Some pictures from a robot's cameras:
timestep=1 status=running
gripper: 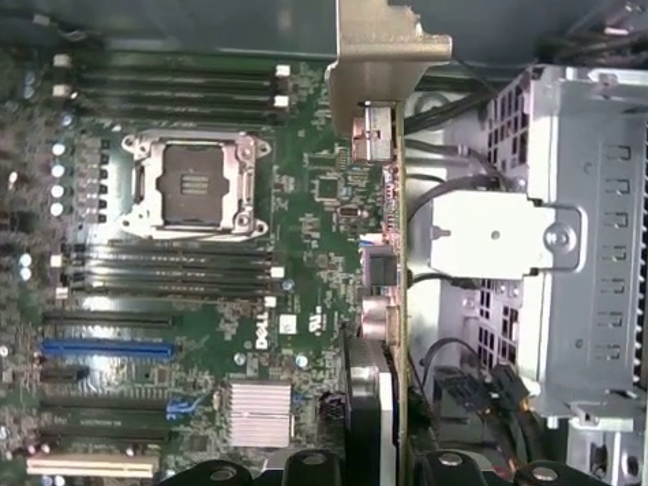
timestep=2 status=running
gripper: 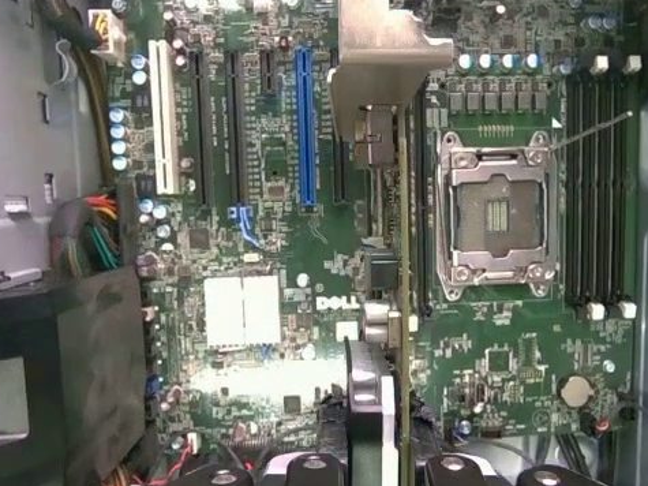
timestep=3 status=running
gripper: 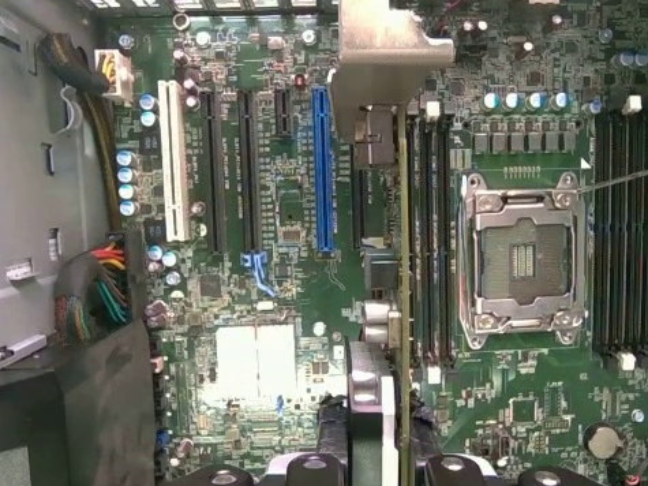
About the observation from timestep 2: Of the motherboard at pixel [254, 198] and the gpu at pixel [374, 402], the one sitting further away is the motherboard.
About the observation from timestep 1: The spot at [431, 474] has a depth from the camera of 10cm.
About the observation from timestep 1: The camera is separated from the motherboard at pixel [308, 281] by 38cm.
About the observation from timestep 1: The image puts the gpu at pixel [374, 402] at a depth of 13cm.
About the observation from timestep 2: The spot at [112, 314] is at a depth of 27cm.
